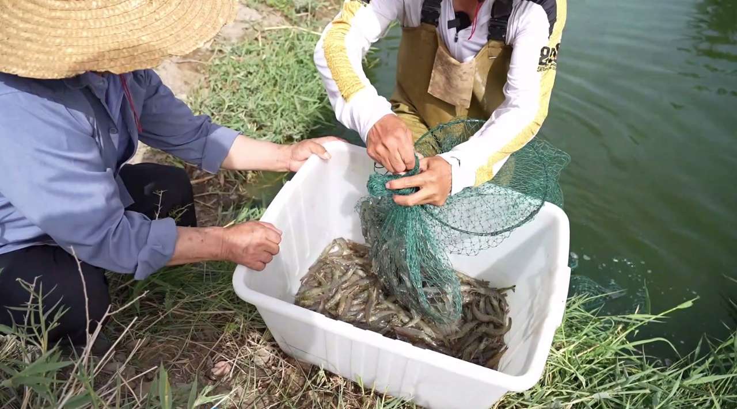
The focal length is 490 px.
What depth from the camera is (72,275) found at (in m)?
2.09

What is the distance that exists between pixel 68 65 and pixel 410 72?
206 cm

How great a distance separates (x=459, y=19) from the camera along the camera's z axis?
2.66 meters

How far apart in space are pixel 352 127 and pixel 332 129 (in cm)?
180

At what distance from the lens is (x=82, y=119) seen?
5.82 feet

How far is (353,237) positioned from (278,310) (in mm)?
1180

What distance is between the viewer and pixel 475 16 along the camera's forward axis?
2.60 metres

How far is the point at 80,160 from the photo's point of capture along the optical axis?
1739 mm

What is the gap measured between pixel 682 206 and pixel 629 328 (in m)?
1.74

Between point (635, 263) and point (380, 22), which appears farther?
point (635, 263)

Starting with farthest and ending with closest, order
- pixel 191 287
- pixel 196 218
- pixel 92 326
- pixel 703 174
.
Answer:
pixel 703 174, pixel 196 218, pixel 191 287, pixel 92 326

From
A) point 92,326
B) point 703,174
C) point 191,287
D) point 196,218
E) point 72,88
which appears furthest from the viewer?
point 703,174

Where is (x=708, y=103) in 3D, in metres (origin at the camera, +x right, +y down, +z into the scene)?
(3.29, -0.98, 4.73)

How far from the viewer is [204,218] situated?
130 inches

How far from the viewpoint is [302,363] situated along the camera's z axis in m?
2.43

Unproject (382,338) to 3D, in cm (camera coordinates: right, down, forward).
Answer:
(5, 50, 182)

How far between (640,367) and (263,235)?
2085mm

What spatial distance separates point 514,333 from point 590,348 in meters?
0.46

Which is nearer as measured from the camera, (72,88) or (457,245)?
(72,88)

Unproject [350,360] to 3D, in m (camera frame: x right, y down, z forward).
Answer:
(-0.08, 0.67, 2.10)

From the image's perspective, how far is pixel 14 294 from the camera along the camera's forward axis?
199cm

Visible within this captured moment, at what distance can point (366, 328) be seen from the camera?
2512 millimetres
